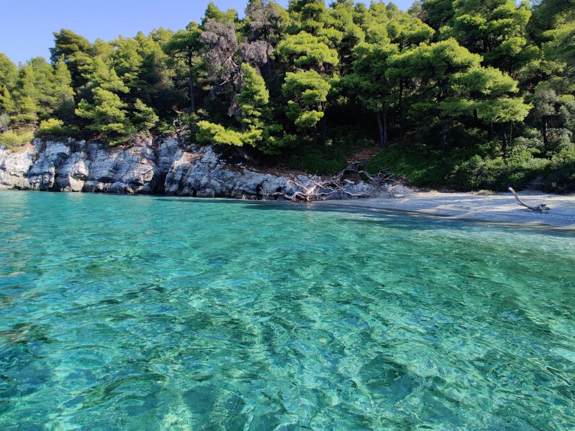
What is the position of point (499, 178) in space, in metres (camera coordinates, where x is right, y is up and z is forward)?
(13.25, 2.30, 19.60)

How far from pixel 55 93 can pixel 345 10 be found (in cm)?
3762

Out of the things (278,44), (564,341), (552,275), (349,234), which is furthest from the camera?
(278,44)

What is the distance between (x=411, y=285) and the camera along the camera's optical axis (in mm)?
6506

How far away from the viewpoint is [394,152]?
26.9m

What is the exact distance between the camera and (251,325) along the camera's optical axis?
4908 millimetres

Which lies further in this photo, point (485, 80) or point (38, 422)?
point (485, 80)

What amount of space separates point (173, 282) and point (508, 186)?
19546 millimetres

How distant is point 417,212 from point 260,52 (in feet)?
76.7

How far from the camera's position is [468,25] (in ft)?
72.7

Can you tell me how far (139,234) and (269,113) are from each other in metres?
20.8

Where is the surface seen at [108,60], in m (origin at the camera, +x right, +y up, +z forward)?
(-25.11, 21.87, 46.43)

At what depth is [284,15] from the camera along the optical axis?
113ft

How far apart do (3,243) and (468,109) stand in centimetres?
2515

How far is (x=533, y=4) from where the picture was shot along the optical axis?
76.6 ft

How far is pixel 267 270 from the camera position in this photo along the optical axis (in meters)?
7.58

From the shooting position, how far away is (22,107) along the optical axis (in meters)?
40.9

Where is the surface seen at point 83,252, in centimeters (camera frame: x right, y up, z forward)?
(-555, -102, 896)

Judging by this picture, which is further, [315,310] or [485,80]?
[485,80]

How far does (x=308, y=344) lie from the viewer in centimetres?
432

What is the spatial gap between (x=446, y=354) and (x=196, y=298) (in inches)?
164

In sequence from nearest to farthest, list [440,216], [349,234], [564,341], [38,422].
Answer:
[38,422]
[564,341]
[349,234]
[440,216]

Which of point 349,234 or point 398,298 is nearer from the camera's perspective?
point 398,298
